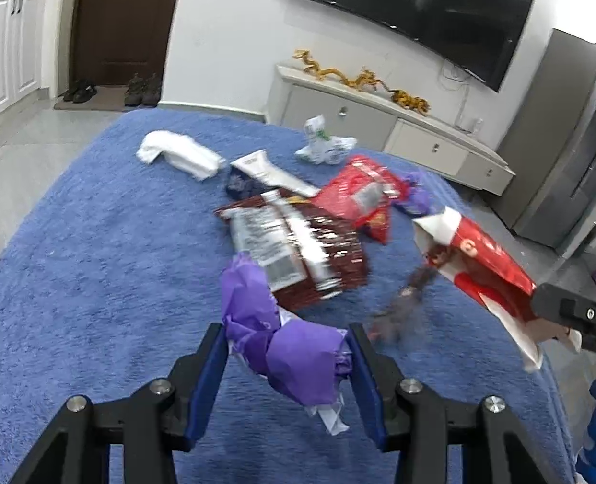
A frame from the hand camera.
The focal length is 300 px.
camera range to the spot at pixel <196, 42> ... 1217mm
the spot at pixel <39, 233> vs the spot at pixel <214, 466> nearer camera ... the spot at pixel <214, 466>
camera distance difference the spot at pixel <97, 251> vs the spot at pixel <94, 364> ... 59mm
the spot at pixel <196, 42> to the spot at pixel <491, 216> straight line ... 2258mm
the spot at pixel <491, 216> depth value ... 1889mm
